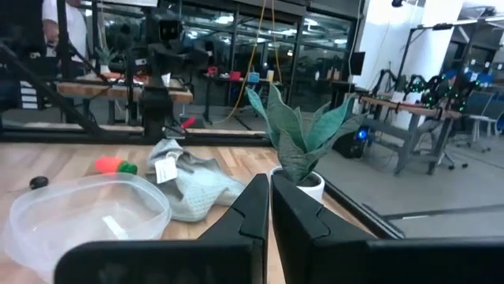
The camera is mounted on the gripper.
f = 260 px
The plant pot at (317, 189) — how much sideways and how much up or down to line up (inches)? 3.9 right; 6.6 down
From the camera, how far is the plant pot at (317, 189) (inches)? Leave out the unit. 16.6
